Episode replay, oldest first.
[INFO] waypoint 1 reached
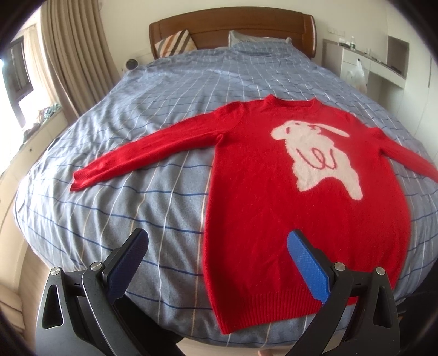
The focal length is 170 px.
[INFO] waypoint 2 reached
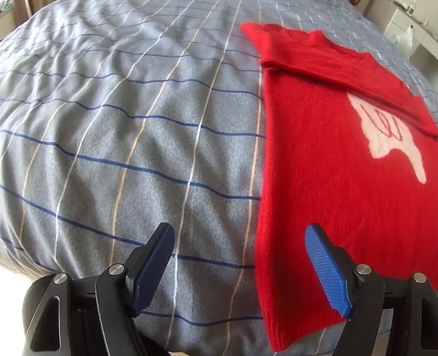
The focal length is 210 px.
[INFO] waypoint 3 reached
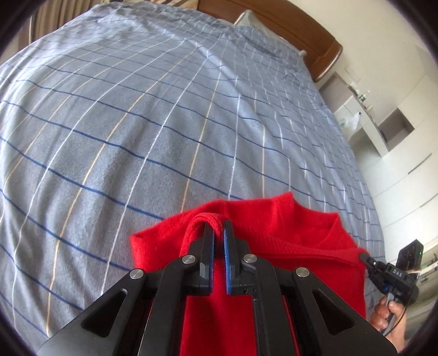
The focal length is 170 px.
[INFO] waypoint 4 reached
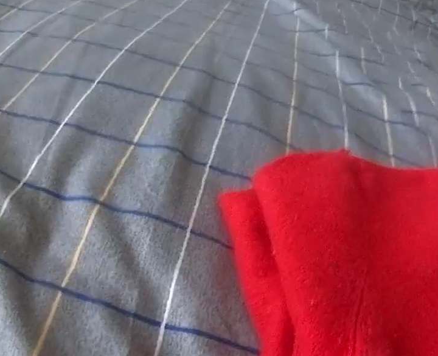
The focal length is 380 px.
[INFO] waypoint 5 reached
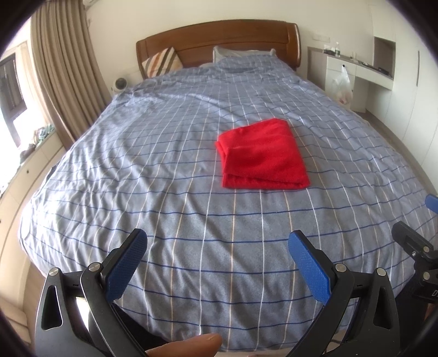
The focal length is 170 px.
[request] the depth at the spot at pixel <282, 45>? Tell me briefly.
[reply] Estimated at 125.5 cm.
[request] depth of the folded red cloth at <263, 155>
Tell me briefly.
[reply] Roughly 34.3 cm.
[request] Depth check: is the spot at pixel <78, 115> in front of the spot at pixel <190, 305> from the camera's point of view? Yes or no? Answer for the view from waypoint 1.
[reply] No.
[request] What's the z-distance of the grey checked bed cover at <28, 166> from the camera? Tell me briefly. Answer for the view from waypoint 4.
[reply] Around 19.5 cm.
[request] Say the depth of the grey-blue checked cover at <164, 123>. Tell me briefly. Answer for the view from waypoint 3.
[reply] Close to 18.9 cm.
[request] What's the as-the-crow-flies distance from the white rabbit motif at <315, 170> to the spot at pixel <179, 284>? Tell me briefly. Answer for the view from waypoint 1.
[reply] Looks like 23.6 cm.
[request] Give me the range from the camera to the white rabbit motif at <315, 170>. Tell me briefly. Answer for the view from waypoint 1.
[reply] Roughly 21.6 cm.
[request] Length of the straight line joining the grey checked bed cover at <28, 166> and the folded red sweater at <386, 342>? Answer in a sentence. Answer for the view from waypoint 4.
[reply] The distance is about 20.0 cm.
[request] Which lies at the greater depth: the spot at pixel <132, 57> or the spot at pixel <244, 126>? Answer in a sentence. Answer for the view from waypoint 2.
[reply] The spot at pixel <132, 57> is further.
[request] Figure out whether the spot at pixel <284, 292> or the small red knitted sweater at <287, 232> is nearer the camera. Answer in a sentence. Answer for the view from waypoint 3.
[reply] Pretty sure it's the spot at pixel <284, 292>.
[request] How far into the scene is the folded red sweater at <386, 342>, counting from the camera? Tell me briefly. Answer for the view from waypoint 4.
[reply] 12.3 cm from the camera.
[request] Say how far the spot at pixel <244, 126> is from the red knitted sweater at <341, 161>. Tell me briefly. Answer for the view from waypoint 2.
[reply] 9.2 cm or so.
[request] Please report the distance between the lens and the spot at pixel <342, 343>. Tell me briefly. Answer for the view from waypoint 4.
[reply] Close to 12.0 cm.
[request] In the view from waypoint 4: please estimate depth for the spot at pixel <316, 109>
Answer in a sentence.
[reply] It's about 31.6 cm away.
